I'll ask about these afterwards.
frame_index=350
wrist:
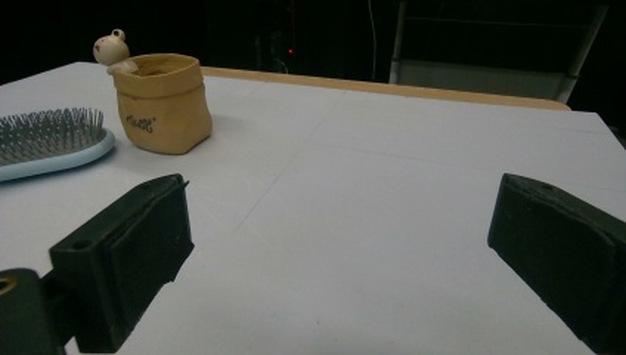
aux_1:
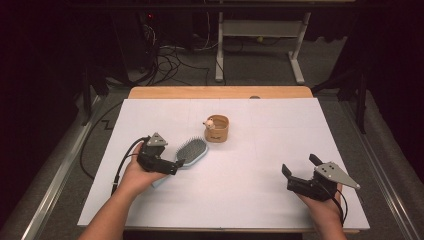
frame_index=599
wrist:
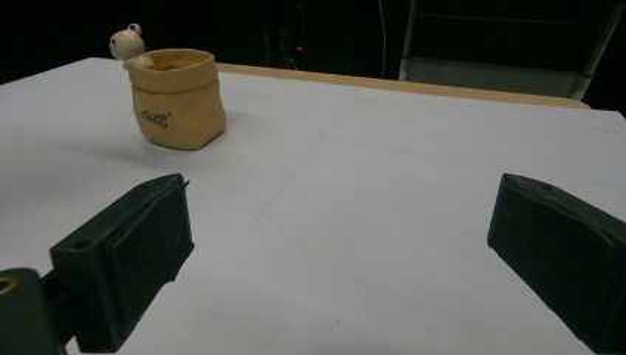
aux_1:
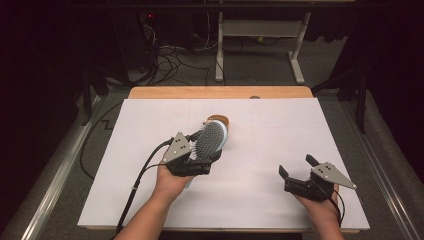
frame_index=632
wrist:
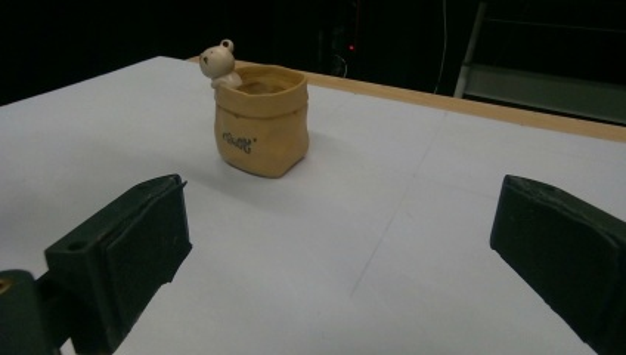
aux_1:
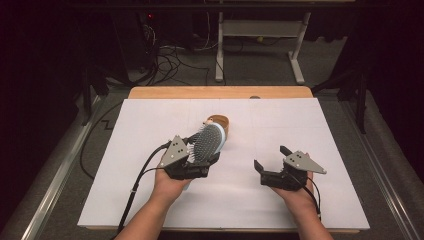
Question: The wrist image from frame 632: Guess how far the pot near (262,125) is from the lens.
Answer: 24.9cm

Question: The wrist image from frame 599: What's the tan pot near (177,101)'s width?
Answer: 7.9cm

